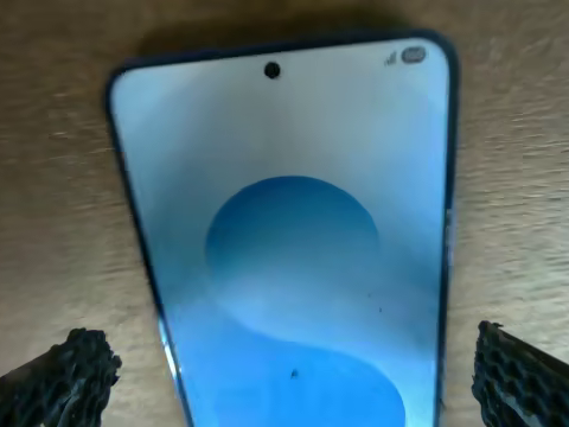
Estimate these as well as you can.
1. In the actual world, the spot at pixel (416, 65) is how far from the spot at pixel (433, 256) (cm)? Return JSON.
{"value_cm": 4.5}
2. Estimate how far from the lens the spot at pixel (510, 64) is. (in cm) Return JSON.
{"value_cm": 8.6}
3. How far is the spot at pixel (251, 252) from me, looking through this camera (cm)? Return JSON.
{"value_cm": 9.6}
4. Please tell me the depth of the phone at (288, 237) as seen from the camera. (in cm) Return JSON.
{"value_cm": 9.4}
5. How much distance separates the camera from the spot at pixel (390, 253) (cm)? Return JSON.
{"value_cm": 9.3}
